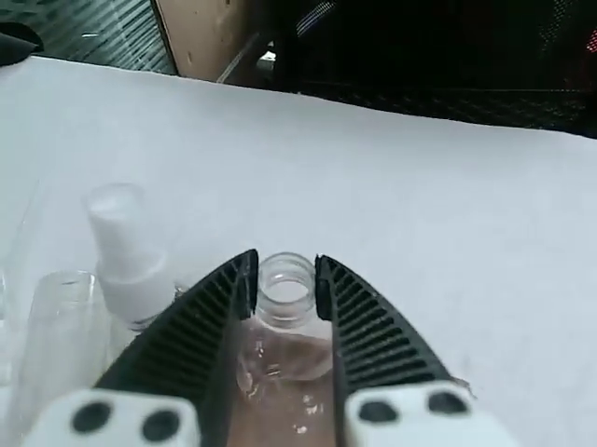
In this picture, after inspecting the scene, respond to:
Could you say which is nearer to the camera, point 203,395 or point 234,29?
point 203,395

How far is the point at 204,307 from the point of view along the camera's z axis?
0.104m

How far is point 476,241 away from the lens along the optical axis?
322mm

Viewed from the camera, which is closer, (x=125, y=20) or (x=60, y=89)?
(x=60, y=89)

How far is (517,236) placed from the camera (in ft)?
1.064

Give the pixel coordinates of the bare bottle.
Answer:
(284, 308)

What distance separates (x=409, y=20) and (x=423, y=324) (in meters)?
0.367

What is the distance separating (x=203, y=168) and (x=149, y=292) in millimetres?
259

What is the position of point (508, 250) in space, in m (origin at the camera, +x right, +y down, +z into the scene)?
(0.151, 0.020, 0.316)

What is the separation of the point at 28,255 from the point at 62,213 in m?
0.045

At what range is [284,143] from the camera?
16.30 inches

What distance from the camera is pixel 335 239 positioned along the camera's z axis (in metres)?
0.328

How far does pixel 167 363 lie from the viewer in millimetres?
90

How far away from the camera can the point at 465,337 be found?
26.7cm

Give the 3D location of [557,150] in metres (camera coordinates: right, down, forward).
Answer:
(0.231, -0.068, 0.389)

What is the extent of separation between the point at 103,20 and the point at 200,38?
0.413m

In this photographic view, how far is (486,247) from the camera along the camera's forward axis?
31.8 centimetres

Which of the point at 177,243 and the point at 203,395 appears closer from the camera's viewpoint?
the point at 203,395
